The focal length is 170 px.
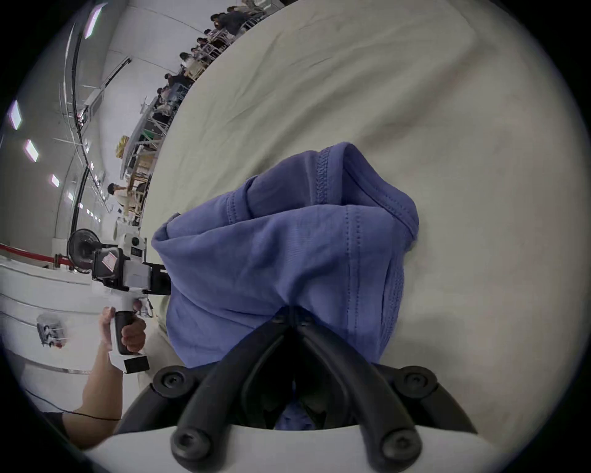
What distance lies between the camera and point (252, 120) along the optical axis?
17.7 centimetres

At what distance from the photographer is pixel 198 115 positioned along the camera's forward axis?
0.359 m

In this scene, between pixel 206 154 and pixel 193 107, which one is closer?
pixel 206 154

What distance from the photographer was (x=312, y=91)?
0.417ft

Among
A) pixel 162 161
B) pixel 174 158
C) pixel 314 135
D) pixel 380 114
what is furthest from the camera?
pixel 162 161

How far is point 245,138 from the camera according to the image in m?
0.177

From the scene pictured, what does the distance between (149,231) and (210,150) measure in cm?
51.4

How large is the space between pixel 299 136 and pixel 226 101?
0.240 m

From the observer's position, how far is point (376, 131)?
98 millimetres

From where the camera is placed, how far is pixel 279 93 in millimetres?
157

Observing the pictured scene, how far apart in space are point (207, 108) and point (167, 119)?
8.455 m

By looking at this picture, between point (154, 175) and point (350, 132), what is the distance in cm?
106.2

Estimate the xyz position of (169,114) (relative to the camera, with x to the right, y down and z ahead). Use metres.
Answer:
(-4.767, -4.618, 4.399)

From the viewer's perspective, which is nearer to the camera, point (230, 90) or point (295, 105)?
point (295, 105)

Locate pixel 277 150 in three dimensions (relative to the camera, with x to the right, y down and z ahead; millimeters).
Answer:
(-16, -78, 146)

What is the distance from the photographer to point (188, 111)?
19.86 inches

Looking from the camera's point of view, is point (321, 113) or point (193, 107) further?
point (193, 107)

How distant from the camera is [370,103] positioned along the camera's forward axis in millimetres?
98

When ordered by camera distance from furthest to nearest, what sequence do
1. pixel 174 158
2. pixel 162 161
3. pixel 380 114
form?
1. pixel 162 161
2. pixel 174 158
3. pixel 380 114

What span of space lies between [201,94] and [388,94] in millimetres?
697

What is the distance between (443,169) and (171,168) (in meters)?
0.588

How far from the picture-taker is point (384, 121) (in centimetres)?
9.2

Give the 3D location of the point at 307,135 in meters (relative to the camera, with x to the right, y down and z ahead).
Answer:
(0.010, -0.086, 0.132)
